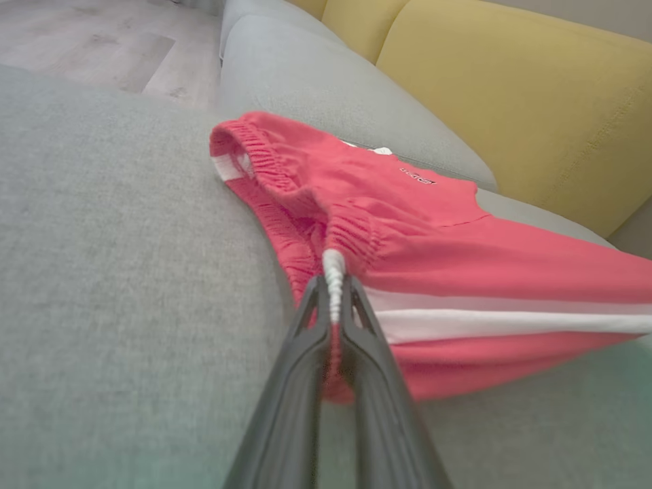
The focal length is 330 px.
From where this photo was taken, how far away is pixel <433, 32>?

That's 44.4 inches.

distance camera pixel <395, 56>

Somewhere near 52.7 inches.

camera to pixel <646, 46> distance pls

Depth: 23.5 inches.

